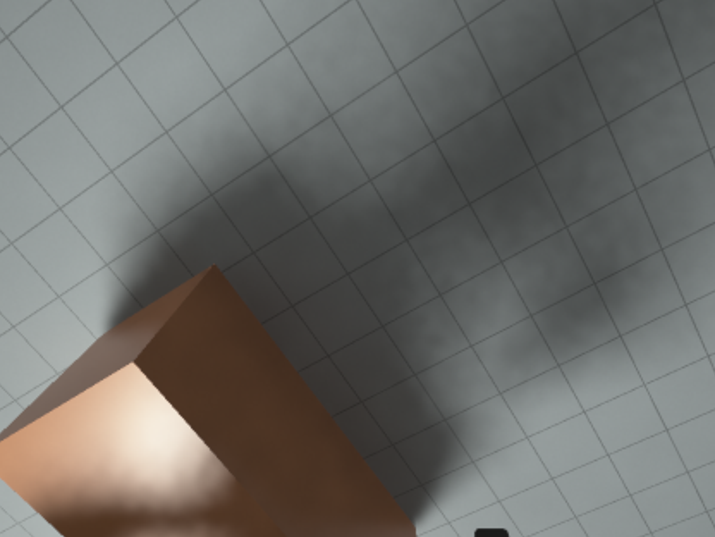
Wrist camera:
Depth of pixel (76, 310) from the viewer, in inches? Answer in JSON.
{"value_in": 6.1}
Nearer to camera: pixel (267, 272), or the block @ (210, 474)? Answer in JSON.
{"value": "block @ (210, 474)"}
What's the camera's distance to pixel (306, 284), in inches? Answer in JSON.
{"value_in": 5.9}
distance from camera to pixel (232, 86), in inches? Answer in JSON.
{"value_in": 5.2}
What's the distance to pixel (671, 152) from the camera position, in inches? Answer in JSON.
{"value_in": 5.3}
